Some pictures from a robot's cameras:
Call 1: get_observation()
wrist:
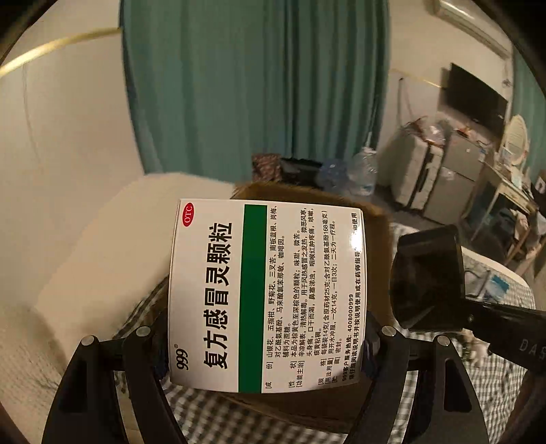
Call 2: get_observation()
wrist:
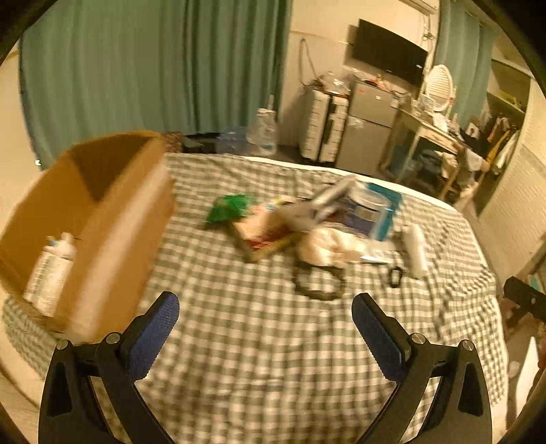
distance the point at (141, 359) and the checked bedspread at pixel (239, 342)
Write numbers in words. Seven inches.
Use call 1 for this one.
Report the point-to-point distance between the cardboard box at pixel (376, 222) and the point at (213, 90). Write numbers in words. Forty inches.
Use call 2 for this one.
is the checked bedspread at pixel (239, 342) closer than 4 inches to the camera No.
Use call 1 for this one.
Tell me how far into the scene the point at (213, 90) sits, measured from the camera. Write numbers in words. Thirty-four inches.
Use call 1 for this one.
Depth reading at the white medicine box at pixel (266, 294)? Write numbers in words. Three inches.
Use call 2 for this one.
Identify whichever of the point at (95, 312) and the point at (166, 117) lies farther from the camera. The point at (166, 117).
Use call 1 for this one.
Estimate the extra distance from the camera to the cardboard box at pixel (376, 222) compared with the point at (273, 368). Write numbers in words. Eight inches.
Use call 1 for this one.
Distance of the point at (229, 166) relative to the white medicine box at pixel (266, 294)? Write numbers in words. Forty-nine inches.
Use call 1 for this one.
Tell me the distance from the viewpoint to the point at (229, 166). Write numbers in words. Forty-eight inches.
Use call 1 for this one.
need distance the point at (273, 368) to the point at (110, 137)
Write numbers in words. Twenty-eight inches.
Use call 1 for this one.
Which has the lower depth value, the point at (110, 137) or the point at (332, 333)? The point at (332, 333).
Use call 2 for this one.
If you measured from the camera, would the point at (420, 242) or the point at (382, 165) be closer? The point at (420, 242).
